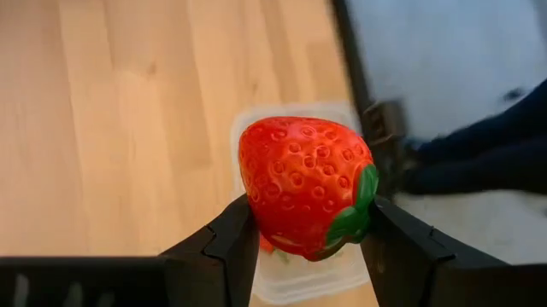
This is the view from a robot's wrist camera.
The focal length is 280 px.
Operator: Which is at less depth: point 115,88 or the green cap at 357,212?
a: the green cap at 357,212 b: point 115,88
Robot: a
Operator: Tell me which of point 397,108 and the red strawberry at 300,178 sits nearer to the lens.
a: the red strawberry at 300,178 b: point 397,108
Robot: a
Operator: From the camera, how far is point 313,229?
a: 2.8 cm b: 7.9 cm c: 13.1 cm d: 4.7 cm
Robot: b
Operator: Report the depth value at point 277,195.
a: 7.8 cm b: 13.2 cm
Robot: a
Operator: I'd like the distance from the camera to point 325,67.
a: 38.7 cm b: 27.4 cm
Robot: a
